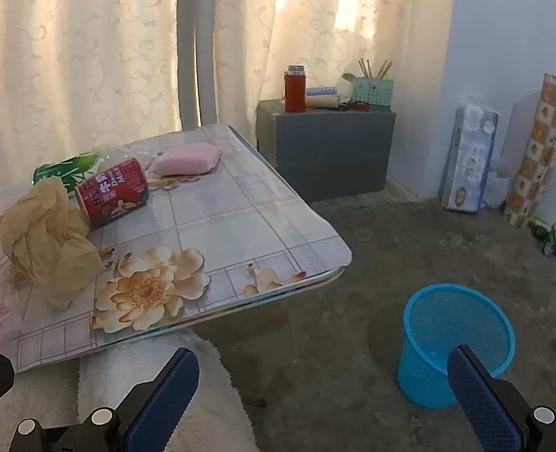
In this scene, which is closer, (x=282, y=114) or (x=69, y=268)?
(x=69, y=268)

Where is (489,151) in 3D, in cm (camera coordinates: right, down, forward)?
(92.3, -37.2, 112.5)

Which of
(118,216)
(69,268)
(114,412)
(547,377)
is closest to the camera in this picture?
(114,412)

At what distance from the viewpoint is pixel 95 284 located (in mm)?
264

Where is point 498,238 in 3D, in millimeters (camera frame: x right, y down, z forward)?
(960, 27, 1109)

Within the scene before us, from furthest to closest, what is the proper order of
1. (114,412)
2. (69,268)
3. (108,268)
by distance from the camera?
(108,268), (69,268), (114,412)

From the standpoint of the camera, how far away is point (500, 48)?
0.998m

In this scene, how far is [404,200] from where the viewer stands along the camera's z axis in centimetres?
136.9

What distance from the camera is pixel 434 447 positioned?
0.473 metres

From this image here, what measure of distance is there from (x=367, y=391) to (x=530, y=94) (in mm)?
1599

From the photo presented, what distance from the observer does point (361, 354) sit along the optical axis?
0.705 meters

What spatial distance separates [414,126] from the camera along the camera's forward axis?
4.227ft

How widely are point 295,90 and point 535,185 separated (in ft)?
3.775

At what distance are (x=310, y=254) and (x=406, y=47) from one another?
1.394m

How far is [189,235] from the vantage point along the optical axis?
325mm

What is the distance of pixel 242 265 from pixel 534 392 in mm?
849

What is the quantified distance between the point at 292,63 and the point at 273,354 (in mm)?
1192

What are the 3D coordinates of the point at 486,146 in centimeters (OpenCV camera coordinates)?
(90.4, -39.1, 111.9)

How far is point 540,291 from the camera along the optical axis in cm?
82.8

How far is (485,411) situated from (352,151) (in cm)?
127.2

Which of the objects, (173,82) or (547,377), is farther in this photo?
(173,82)

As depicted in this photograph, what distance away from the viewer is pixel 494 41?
0.978m

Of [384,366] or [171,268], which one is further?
[384,366]
